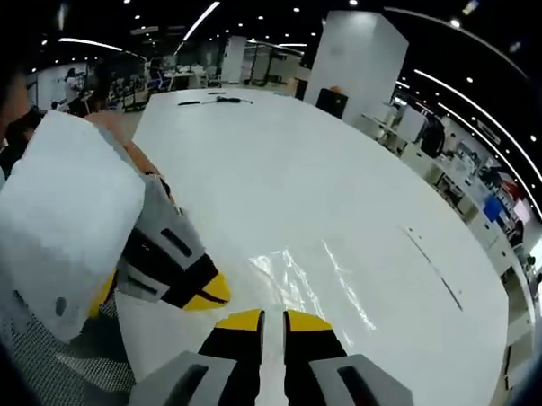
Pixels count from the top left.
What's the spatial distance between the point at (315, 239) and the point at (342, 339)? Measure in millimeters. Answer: 170mm
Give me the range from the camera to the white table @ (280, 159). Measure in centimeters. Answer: 50.1cm
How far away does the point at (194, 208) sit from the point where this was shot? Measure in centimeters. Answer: 30.6cm
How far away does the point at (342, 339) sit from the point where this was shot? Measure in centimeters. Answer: 18.7cm
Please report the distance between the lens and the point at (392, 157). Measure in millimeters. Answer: 848mm
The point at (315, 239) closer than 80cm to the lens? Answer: yes
